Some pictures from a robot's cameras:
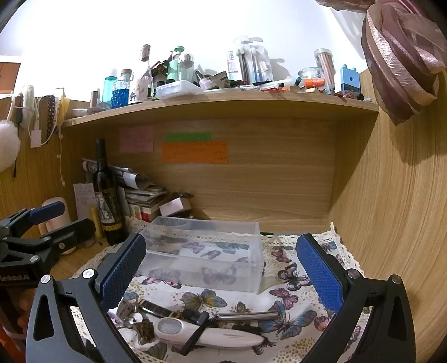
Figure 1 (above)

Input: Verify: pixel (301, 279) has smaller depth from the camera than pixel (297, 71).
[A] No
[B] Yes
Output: B
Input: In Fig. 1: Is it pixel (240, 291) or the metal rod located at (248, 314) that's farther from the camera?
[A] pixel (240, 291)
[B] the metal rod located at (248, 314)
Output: A
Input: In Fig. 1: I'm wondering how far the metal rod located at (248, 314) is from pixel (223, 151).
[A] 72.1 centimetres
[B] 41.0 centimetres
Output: B
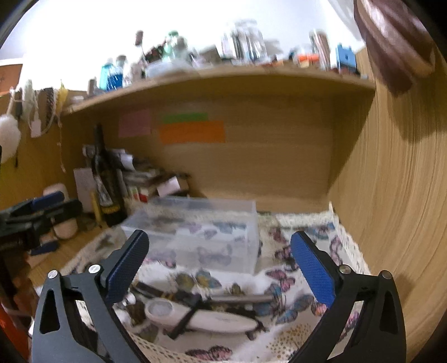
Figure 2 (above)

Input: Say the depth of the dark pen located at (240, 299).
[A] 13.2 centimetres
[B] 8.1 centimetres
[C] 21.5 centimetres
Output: C
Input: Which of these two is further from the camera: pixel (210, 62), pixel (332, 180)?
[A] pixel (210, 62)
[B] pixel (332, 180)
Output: B
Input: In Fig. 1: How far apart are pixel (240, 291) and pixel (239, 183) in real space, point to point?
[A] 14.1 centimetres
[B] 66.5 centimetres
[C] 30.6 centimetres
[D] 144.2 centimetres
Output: C
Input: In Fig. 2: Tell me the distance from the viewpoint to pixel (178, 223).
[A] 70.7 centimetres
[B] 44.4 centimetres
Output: B
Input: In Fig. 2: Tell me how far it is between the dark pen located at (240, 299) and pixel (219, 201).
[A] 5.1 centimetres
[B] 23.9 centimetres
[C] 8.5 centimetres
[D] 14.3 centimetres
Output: B
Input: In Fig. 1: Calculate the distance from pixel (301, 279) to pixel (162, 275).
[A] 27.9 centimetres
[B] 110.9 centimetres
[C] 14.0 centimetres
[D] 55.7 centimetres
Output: A
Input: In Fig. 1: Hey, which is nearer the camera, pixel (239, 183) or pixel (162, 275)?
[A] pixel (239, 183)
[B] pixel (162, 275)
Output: B
